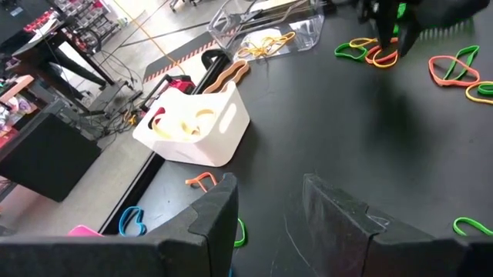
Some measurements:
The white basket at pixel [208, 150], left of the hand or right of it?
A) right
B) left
B)

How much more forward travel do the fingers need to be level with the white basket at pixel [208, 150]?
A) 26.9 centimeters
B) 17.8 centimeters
A)

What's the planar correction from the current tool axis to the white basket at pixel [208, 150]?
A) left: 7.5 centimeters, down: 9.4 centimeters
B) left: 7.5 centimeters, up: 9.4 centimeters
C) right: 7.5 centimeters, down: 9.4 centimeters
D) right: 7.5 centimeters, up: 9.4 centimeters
A)

